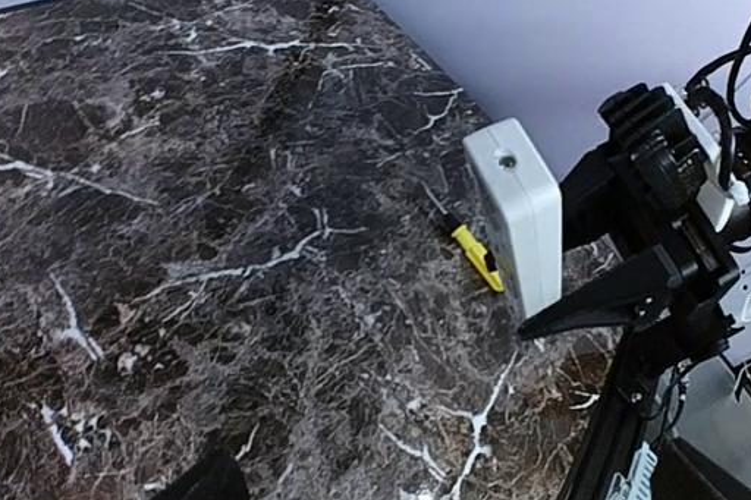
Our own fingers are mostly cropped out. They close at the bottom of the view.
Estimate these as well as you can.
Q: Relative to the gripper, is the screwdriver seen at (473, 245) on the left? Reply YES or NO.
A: NO
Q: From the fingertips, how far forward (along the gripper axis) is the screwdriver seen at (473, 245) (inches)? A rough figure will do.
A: 16in
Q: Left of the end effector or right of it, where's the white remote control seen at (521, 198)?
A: Right
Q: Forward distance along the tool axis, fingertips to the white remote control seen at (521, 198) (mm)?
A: 74mm
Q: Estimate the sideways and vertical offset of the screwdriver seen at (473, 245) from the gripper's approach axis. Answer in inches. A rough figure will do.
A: 1in to the right, 6in down
